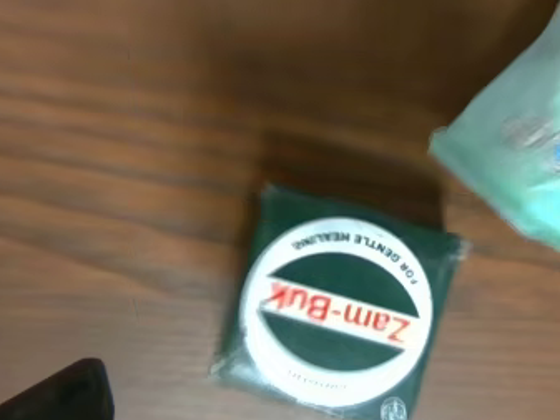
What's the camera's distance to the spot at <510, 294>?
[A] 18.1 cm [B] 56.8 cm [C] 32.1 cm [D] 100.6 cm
A
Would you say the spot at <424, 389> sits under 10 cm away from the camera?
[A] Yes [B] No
B
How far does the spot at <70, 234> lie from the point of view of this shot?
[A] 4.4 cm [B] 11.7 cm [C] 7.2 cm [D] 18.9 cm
D
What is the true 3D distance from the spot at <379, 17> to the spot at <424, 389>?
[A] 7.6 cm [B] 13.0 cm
B
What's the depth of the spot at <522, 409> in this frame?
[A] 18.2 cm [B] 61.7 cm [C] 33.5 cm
A
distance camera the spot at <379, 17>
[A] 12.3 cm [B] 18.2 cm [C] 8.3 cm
B
